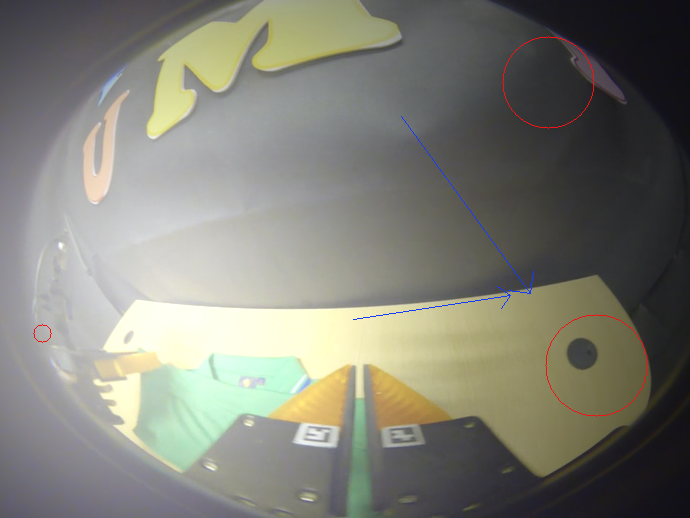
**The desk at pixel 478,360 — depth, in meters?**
0.209

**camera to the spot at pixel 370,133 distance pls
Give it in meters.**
0.183

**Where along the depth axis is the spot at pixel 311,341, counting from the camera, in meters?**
0.297

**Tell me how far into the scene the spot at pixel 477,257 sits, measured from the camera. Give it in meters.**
0.259

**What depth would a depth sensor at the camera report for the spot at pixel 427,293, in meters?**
0.312

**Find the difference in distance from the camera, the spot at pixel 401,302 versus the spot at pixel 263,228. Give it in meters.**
0.063

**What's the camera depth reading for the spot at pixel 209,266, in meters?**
0.328

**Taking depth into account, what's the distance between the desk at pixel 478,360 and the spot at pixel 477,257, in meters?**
0.146

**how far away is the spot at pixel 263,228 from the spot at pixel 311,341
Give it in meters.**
0.179

